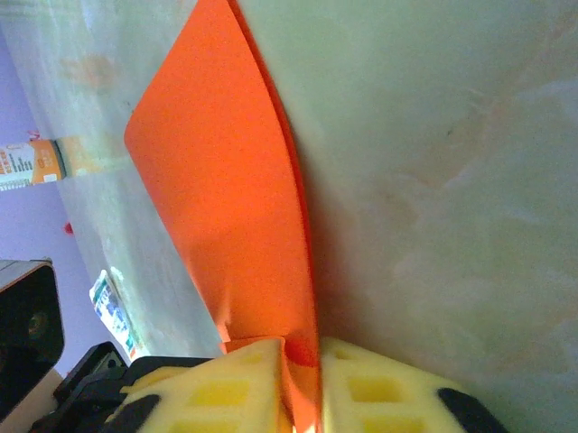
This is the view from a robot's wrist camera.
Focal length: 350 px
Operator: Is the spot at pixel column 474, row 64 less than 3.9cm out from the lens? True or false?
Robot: False.
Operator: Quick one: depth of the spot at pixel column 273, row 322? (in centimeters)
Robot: 12.4
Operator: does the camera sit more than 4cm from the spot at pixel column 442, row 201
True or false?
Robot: True.
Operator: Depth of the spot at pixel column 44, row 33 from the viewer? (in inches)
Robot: 11.8
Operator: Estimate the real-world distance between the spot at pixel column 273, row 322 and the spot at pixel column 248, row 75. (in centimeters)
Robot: 8.1
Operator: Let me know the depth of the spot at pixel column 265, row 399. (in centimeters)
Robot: 6.3
